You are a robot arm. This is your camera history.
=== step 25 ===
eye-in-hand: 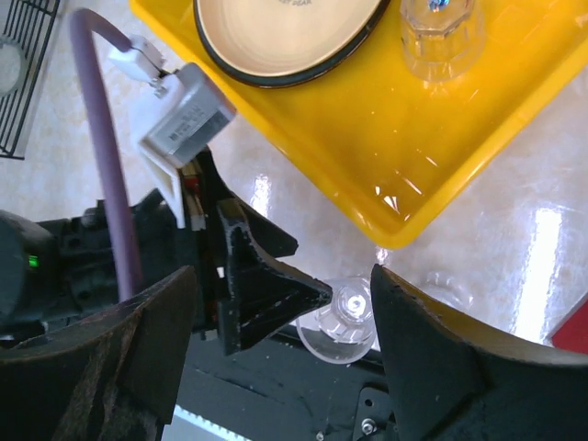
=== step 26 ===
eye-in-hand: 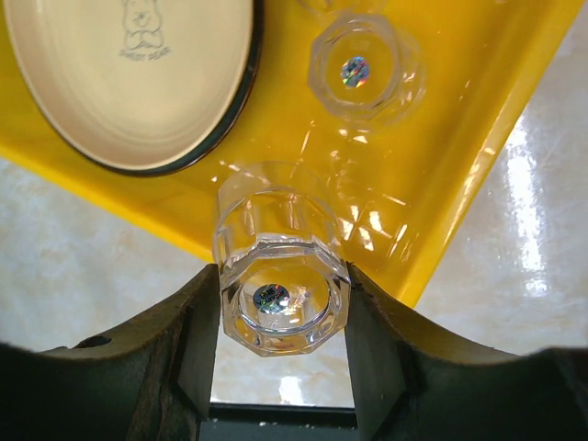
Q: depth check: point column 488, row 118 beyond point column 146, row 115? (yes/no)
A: No
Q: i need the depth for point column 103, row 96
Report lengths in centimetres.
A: About 27.7 centimeters
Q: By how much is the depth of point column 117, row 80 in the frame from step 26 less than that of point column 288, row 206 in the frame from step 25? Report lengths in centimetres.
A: 9.3 centimeters
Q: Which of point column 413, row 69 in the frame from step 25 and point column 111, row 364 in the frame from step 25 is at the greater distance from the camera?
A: Point column 413, row 69 in the frame from step 25
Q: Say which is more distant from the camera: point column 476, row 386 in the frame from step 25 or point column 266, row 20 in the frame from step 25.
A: Point column 266, row 20 in the frame from step 25
